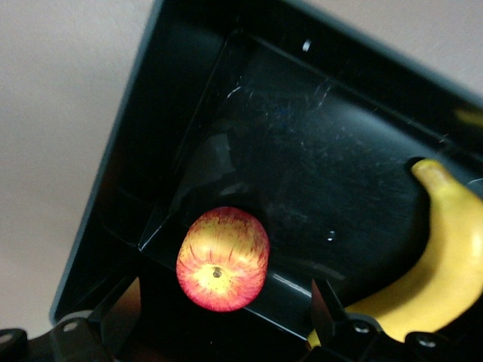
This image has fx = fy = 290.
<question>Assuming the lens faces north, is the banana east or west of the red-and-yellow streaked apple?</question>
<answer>east</answer>
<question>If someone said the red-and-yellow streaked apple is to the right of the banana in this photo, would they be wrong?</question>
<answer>yes</answer>
